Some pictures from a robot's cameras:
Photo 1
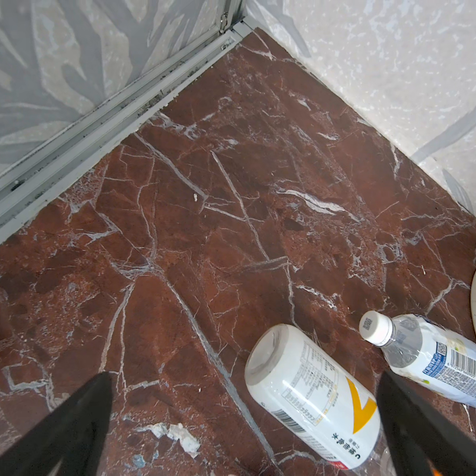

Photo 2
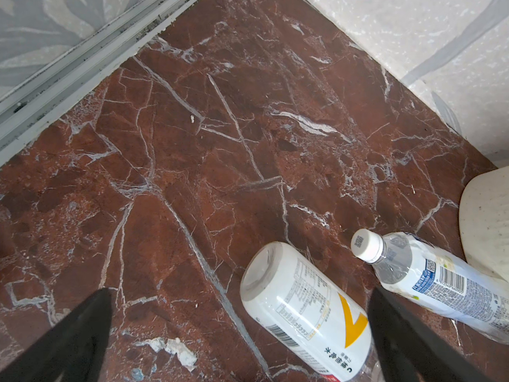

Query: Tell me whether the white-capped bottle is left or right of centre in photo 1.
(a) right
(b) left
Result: a
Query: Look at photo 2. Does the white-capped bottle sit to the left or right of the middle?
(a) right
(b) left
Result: a
